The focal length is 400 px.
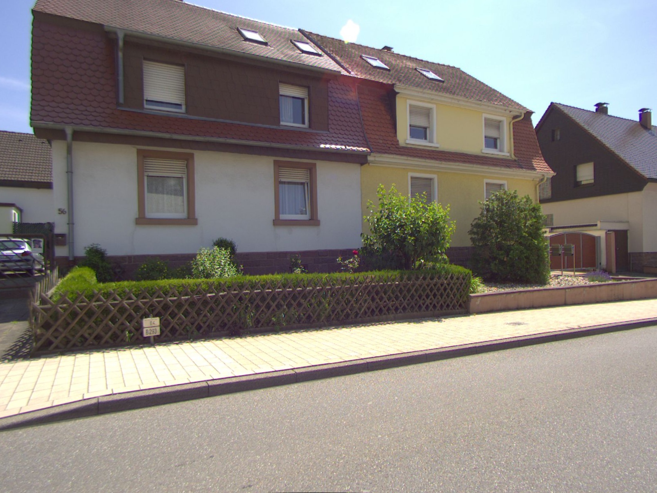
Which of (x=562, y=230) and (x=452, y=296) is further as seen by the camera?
(x=562, y=230)

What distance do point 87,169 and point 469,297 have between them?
923 centimetres

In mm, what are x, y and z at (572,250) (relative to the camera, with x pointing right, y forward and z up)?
(11286, 19064, -197)

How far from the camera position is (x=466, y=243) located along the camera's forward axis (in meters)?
15.1

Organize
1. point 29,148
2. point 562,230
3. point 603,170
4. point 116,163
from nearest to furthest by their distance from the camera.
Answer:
point 116,163
point 562,230
point 603,170
point 29,148

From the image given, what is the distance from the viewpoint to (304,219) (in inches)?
469

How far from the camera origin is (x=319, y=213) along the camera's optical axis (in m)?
12.2

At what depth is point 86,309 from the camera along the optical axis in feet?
18.5

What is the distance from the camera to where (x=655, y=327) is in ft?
26.5

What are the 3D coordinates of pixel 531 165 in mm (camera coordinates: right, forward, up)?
(8103, 16395, 3107)

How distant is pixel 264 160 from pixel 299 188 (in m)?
1.56

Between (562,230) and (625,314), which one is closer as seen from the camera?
(625,314)

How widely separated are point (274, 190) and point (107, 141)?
4299 millimetres

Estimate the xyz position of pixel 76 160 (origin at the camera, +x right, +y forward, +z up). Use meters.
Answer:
(-5.85, 9.25, 1.92)

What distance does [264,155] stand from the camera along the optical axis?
1143cm

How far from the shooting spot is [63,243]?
9123mm

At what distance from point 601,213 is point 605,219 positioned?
197cm

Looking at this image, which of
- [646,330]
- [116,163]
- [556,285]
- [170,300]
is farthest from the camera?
[556,285]

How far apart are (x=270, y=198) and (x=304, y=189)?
1.34 metres

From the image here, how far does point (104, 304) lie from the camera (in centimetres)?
559

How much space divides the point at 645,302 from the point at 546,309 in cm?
379

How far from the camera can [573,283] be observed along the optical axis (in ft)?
36.3

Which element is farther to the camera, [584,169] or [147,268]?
[584,169]
